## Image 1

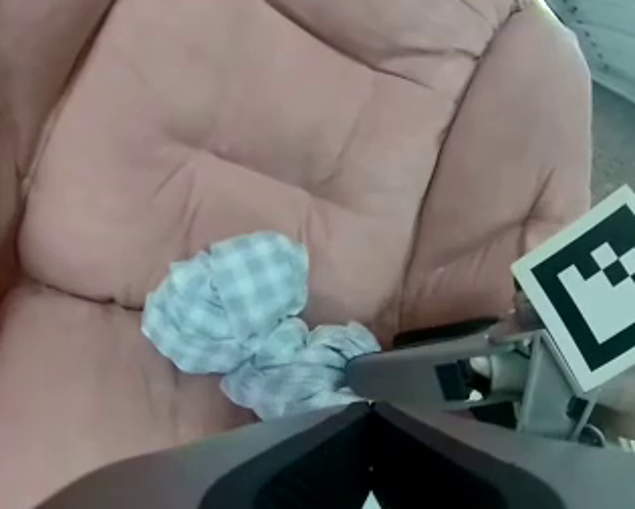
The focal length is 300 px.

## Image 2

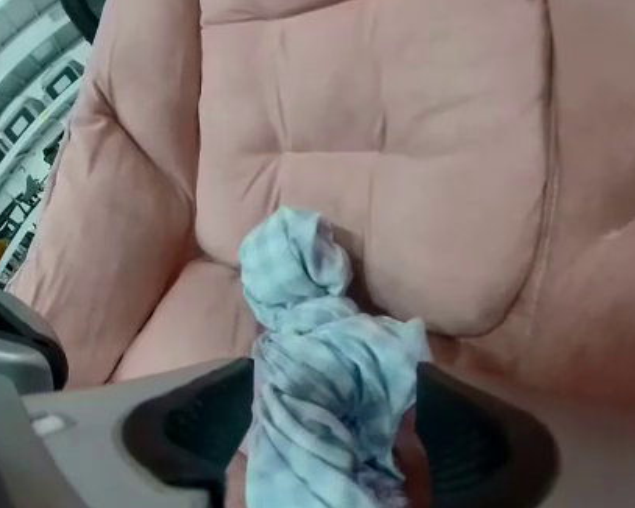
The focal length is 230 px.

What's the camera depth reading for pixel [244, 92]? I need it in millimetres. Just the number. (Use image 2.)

209

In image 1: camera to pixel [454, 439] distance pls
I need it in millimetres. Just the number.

72

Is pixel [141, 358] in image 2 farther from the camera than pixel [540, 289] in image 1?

Yep

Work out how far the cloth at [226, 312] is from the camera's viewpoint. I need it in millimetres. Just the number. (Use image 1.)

211

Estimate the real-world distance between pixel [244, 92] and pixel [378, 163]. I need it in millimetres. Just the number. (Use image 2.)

161

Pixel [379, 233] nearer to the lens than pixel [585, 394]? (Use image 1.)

Nope

